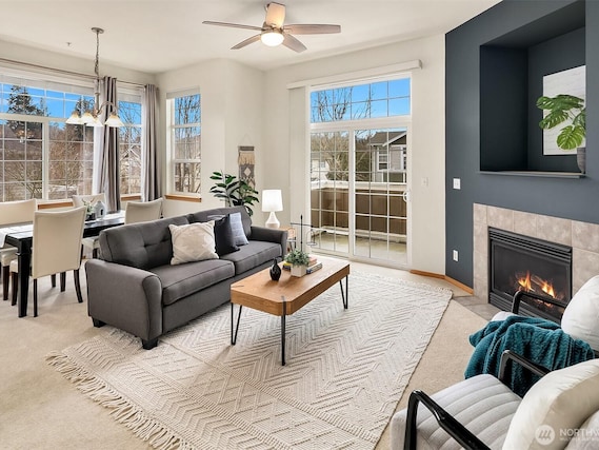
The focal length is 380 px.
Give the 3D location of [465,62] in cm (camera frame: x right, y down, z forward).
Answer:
(178, -174, 413)

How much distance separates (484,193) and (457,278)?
3.60 ft

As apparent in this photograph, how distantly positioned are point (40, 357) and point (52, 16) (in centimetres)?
341

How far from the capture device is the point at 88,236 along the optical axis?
417 centimetres

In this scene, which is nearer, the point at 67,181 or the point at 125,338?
the point at 125,338

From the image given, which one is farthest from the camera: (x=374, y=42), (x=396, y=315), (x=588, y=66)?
(x=374, y=42)

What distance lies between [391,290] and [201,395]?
252cm

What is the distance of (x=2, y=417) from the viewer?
81.9 inches

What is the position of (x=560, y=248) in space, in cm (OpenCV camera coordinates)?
(208, 18, 308)

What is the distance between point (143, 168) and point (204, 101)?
1.54m

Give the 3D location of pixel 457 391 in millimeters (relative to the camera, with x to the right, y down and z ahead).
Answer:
(653, 688, 1592)

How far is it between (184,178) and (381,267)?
3467mm

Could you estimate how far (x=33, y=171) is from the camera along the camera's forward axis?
5123 mm

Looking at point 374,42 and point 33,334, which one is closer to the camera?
point 33,334

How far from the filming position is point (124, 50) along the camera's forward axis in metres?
5.02

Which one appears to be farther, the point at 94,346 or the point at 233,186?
the point at 233,186

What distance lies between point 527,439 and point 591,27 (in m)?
2.99

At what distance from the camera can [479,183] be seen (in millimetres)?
4032

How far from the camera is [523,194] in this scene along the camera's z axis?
3.44 metres

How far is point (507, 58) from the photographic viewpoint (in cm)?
399

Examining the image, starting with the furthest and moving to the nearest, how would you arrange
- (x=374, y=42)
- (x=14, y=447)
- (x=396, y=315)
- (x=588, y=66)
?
(x=374, y=42) → (x=396, y=315) → (x=588, y=66) → (x=14, y=447)

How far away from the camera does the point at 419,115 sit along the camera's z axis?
476 cm

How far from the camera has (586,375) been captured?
1.10 meters
